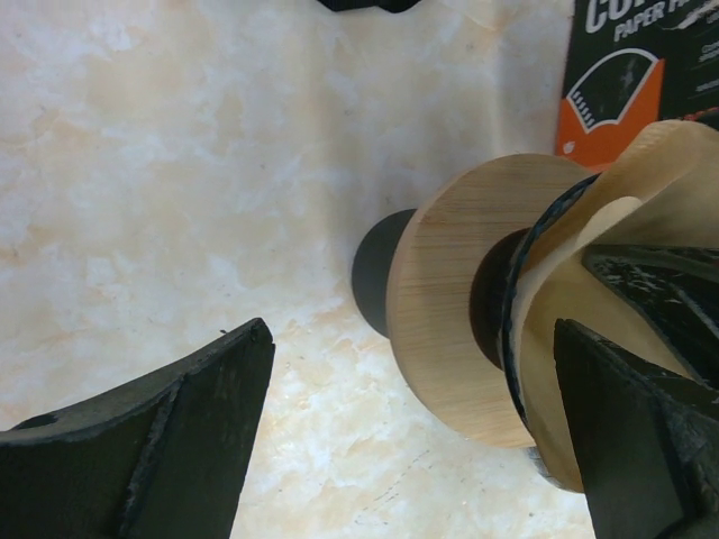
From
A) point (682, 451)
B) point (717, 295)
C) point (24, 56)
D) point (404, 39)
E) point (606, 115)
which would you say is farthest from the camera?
point (404, 39)

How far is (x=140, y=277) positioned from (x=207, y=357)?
0.659 feet

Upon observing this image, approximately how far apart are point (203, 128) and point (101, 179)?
0.204 ft

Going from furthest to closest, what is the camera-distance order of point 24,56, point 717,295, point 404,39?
point 404,39
point 24,56
point 717,295

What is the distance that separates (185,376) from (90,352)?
22.2 cm

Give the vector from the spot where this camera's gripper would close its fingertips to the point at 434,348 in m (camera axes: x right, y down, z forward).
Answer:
(0.012, 0.010, 0.033)

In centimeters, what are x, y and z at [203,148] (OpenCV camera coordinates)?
(-9.0, -7.1, 29.6)

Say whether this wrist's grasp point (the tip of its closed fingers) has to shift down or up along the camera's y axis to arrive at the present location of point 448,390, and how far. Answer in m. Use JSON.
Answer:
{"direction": "down", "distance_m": 0.027}

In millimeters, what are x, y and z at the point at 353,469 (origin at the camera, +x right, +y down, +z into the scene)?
(-3, 135, 329)

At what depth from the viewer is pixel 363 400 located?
32.7 cm

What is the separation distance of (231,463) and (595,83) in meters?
0.320

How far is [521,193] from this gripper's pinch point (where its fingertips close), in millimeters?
78

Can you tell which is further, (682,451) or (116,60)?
(116,60)

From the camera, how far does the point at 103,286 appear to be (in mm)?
289

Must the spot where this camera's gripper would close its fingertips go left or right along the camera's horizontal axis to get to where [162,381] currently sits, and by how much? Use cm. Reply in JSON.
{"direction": "left", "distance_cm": 5.5}

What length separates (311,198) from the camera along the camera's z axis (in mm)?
312

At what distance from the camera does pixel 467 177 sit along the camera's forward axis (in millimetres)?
179

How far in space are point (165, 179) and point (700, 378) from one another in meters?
0.280

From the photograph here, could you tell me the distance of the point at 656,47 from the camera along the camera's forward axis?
263mm

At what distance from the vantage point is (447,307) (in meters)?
0.181

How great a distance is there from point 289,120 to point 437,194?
0.159 m

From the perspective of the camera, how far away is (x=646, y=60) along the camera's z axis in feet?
0.886

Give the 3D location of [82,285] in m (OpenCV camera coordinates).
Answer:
(-0.153, 0.009, 0.287)

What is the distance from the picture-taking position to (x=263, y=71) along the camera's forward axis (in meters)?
0.301

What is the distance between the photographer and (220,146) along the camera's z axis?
298mm

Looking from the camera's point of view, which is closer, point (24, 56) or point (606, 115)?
point (24, 56)

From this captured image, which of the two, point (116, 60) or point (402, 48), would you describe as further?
point (402, 48)
